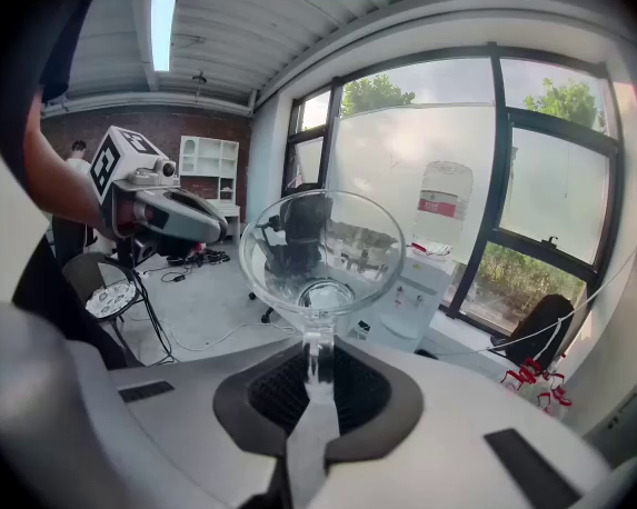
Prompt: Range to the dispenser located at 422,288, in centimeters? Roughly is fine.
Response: About 73 cm from the camera.

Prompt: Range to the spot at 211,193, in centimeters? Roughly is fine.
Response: About 276 cm from the camera.

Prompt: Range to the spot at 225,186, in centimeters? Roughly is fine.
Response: About 285 cm from the camera.

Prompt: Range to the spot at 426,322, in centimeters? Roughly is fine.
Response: About 72 cm from the camera.

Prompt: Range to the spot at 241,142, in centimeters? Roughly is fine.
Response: About 278 cm from the camera.

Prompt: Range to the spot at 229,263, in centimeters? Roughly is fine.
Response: About 227 cm from the camera.

